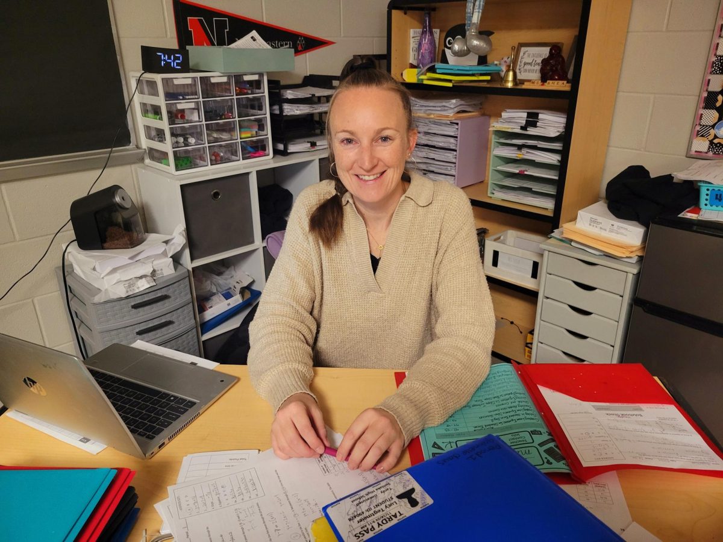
A straight line from the black cord at (68, 303) to the laptop keyboard at (141, 404) would be 0.84 m long.
The range from the camera to the paper tray organizer at (297, 121) is 2.22 m.
The estimated depth of the cardboard box at (239, 59) from the camera is 1.91 m.
The estimated distance from the cardboard box at (239, 59) to the paper tray organizer at (297, 121) is 0.35 m.
The camera depth at the red folder at (416, 440) is 1.15 m.
